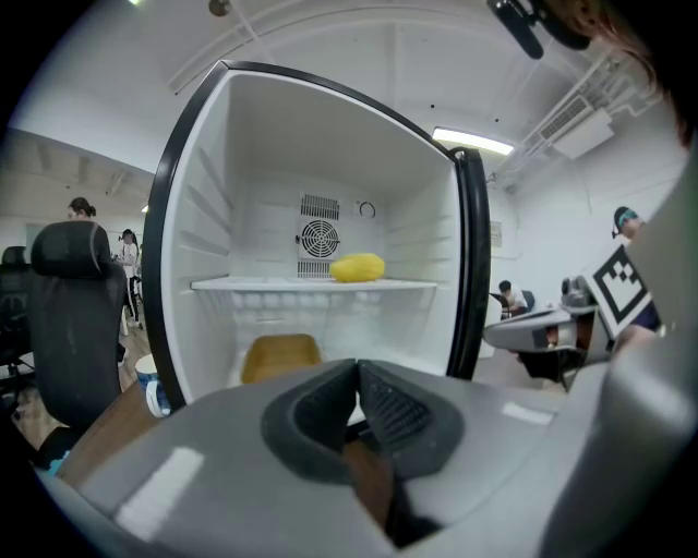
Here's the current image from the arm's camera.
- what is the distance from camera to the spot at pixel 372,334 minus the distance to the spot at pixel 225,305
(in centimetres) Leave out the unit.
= 20
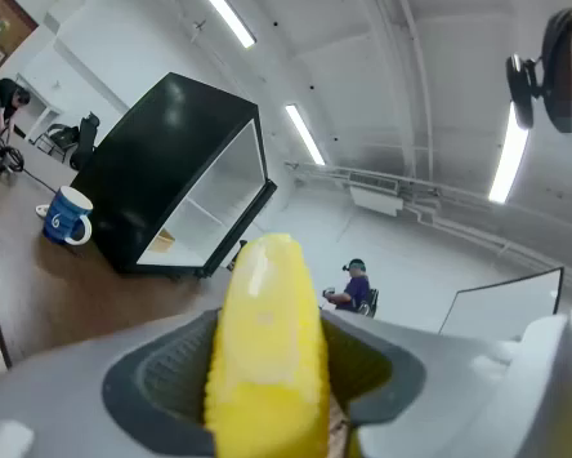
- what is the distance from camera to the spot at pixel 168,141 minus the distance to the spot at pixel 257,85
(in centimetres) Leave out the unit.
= -260
